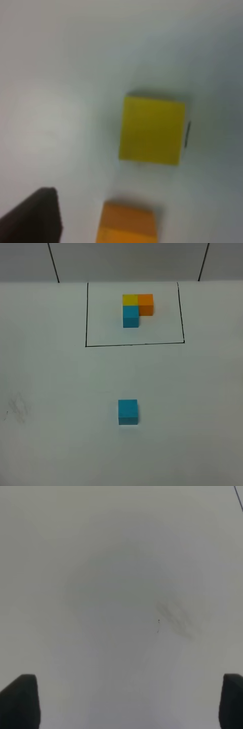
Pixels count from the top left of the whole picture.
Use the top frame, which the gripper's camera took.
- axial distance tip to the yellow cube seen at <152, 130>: 77 millimetres
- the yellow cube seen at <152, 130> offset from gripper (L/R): left: 4 millimetres
